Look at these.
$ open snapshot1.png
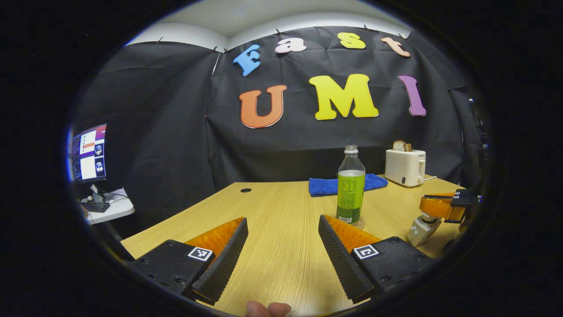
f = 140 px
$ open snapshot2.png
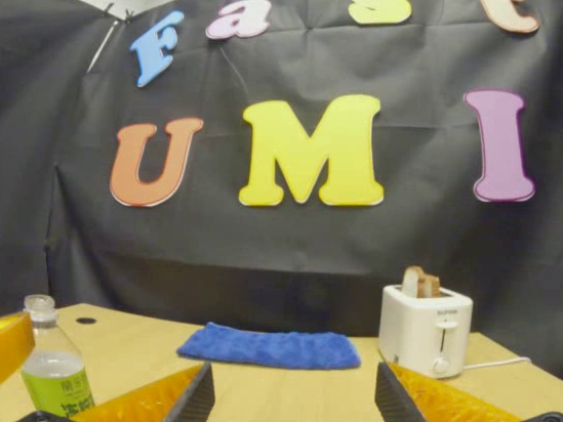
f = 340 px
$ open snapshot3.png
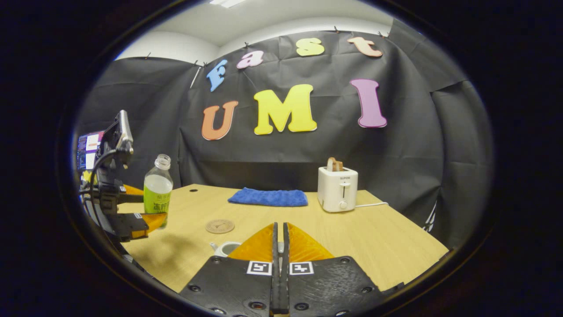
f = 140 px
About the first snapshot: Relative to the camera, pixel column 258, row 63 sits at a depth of 74.8 centimeters.
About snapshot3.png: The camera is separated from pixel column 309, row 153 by 69.8 centimeters.
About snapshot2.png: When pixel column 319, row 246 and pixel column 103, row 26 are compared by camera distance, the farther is pixel column 103, row 26.
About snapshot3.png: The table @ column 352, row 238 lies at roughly 28.4 centimeters from the camera.
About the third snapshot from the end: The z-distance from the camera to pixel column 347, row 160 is 26.3 centimeters.
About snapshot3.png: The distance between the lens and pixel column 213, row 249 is 18.7 centimeters.
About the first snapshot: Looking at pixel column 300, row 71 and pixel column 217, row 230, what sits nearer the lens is pixel column 217, row 230.
